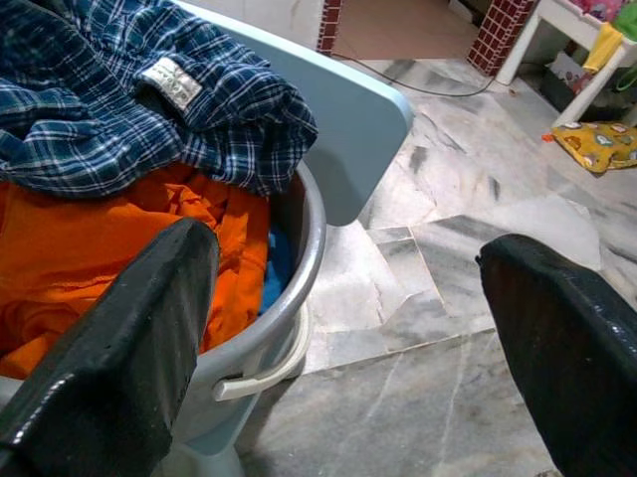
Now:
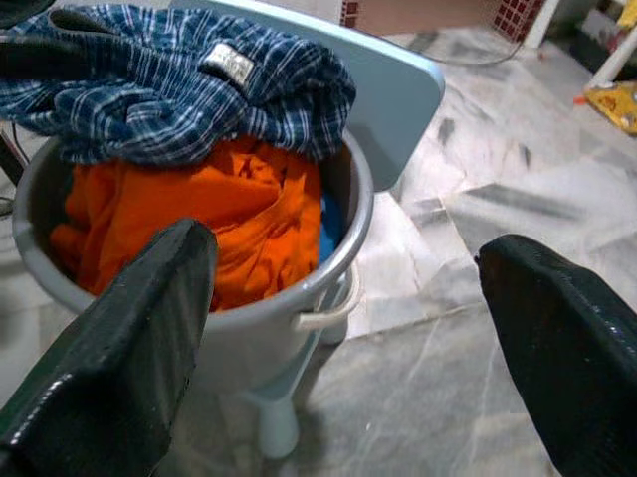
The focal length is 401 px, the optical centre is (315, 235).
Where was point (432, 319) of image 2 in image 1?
[394, 354]
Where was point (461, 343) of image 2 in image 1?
[423, 381]
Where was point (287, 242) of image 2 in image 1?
[221, 288]
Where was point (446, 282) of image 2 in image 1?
[410, 315]
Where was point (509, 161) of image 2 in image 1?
[478, 193]
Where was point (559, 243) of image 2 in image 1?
hidden
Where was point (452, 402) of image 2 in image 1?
[411, 447]
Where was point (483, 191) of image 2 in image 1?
[452, 222]
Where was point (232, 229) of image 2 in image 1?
hidden
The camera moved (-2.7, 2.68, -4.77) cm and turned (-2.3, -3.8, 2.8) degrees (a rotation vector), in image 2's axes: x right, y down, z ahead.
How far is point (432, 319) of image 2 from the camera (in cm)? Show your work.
In image 1: (394, 354)
Lens distortion: small
Without the rotation = (394, 354) rotated by (2.3, 3.8, -2.8) degrees = (426, 334)
Parallax in y = 334 - 319 = 15 px
Pixels from centre = 334 - 235 = 99 px
Depth = (focal length · move down - pixels from centre · move ahead) / parallax = (401 · 2.68 - 99 · (-4.77)) / 15 = (1074.68 - (-472.23)) / 15 = 1546.91 / 15 = 103.1 cm
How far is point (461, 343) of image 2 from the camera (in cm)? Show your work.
In image 1: (423, 381)
Lens distortion: small
Without the rotation = (423, 381) rotated by (2.3, 3.8, -2.8) degrees = (457, 360)
Parallax in y = 360 - 343 = 17 px
Pixels from centre = 360 - 235 = 125 px
Depth = (focal length · move down - pixels from centre · move ahead) / parallax = (401 · 2.68 - 125 · (-4.77)) / 17 = (1074.68 - (-596.25)) / 17 = 1670.93 / 17 = 98.3 cm
